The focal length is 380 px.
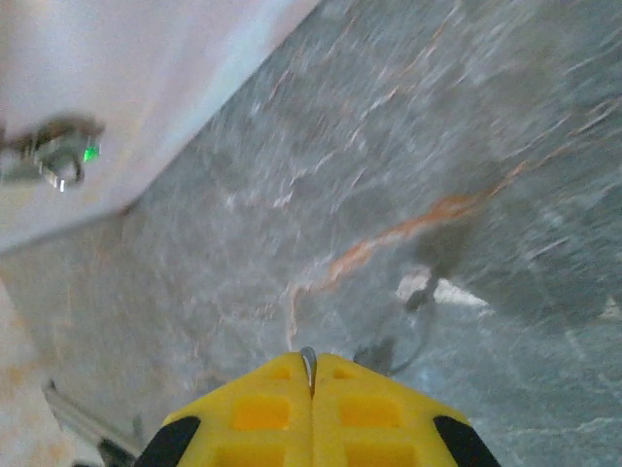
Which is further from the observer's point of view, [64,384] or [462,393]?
[64,384]

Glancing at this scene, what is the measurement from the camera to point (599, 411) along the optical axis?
92mm

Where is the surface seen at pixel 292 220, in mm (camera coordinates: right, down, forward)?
(-8, -3, 131)

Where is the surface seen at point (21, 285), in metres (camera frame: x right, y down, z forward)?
(-0.323, 0.061, 0.414)

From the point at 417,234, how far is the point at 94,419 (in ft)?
1.583

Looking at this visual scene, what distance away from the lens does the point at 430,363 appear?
0.117 meters

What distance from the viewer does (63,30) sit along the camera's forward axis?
6.2 cm

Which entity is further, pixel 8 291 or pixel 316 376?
pixel 8 291

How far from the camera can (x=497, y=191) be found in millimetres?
88

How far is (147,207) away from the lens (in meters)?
0.187

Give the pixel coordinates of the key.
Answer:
(308, 366)

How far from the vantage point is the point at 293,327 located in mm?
151

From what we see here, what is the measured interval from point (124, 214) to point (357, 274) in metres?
0.145

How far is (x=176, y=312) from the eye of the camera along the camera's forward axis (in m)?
0.209

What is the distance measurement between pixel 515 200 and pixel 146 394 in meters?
0.300

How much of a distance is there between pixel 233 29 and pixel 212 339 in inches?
5.95

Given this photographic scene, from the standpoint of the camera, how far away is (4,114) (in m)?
0.072

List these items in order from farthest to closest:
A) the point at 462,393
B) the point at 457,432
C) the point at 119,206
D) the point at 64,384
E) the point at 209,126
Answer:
1. the point at 64,384
2. the point at 119,206
3. the point at 209,126
4. the point at 462,393
5. the point at 457,432
